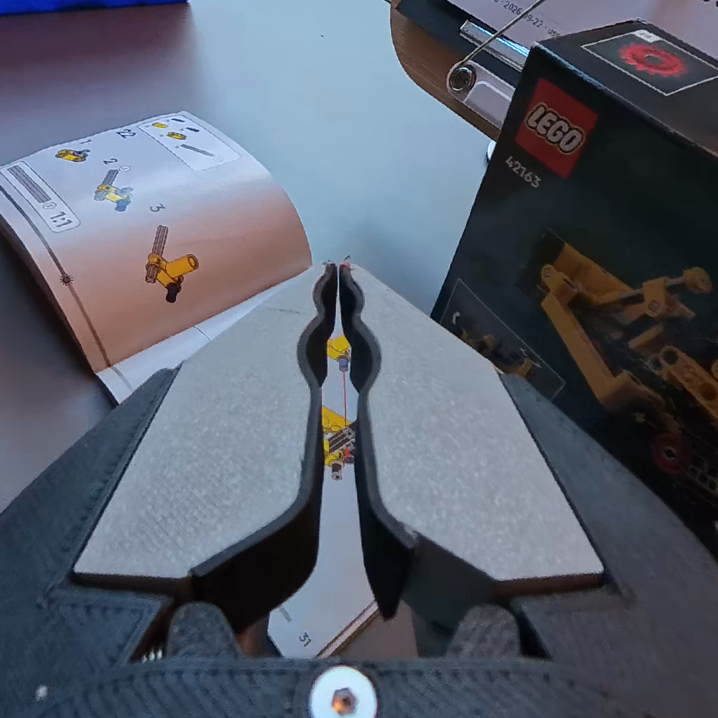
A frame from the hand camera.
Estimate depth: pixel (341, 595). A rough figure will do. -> 17 cm
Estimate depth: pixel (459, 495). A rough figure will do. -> 8 cm
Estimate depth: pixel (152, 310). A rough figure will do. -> 20 cm
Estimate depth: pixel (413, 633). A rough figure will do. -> 17 cm
